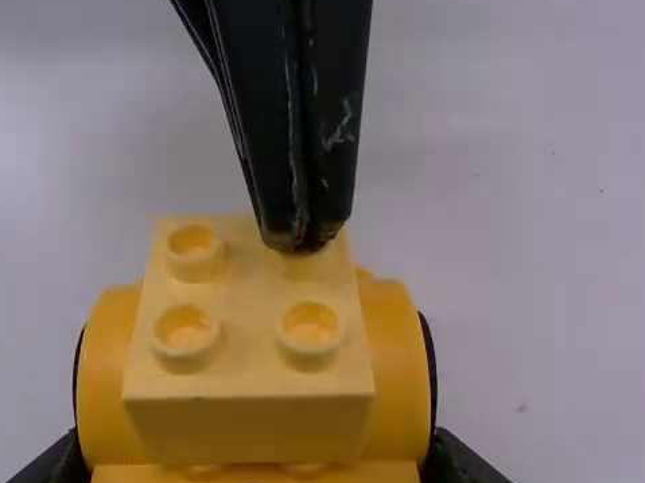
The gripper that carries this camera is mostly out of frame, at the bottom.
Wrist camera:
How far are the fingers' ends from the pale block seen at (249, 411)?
about 3 cm
